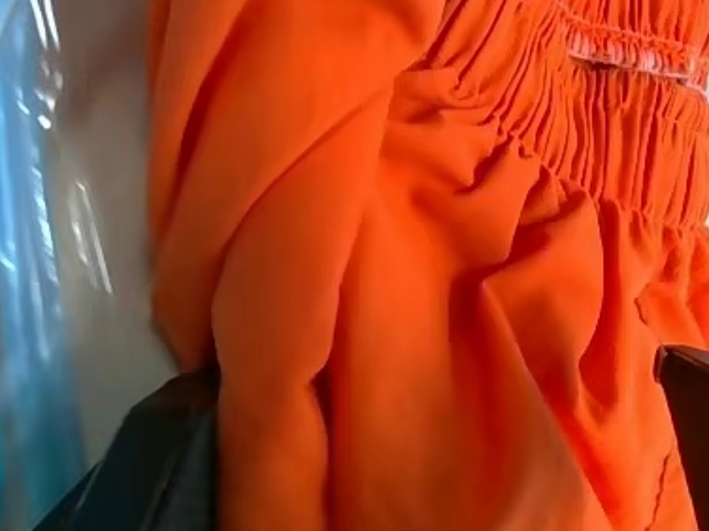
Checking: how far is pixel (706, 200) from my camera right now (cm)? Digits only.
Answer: 16.4
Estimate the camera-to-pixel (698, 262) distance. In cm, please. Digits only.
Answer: 16.7
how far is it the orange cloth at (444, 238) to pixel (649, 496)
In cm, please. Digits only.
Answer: 6.3
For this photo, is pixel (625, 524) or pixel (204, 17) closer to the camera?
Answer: pixel (204, 17)
